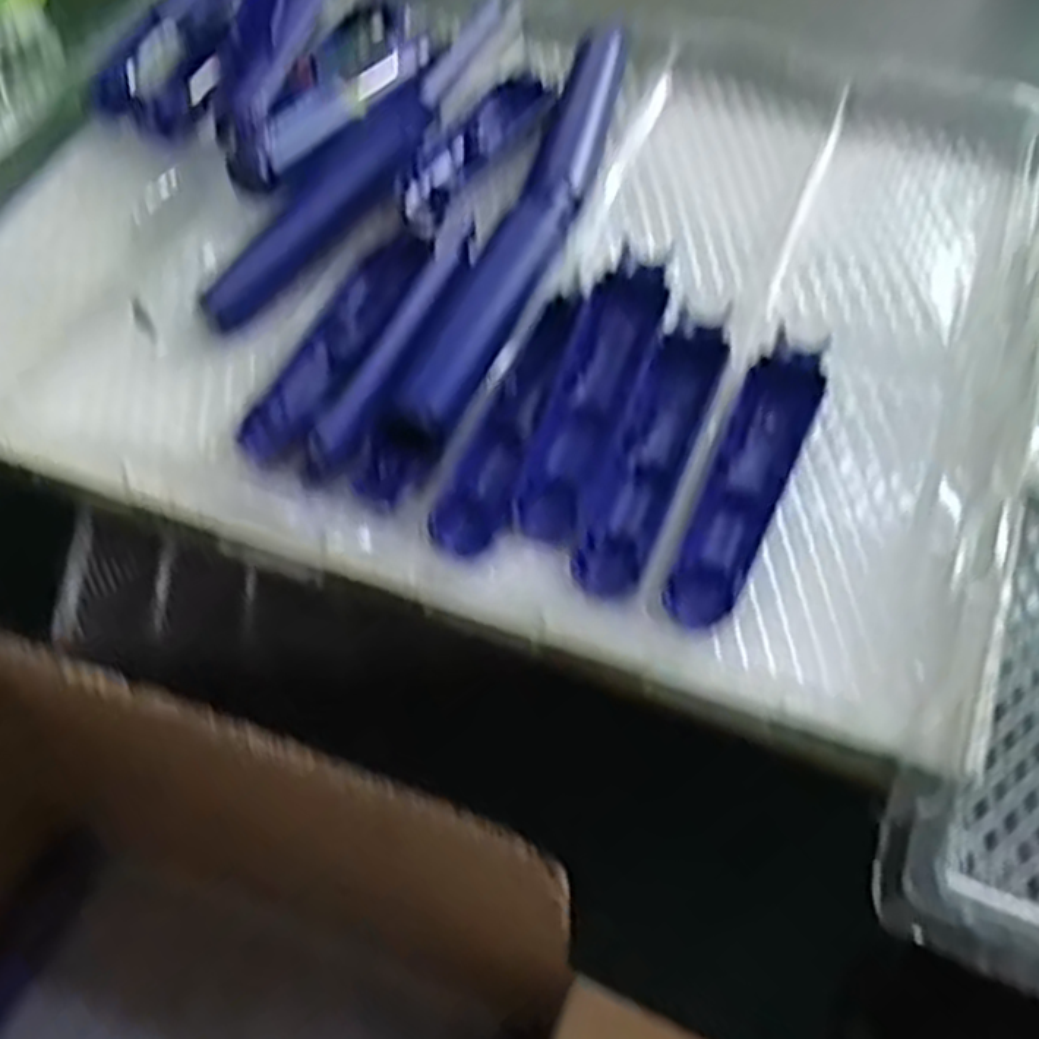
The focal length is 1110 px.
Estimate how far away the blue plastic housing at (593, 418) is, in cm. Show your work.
Edges: (643, 265), (530, 538)
Real size ≈ 14.1 cm
Size in pixels = √((643 − 530)² + (538 − 265)²) = 295 px
Distance = focal length × real size ÷ size in pixels = 1110 × 14.1 ÷ 295 = 53.1 cm
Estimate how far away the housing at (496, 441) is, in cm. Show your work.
Edges: (582, 299), (448, 552)
Real size ≈ 13.3 cm
Size in pixels = √((582 − 448)² + (552 − 299)²) = 286 px
Distance = focal length × real size ÷ size in pixels = 1110 × 13.3 ÷ 286 = 51.6 cm
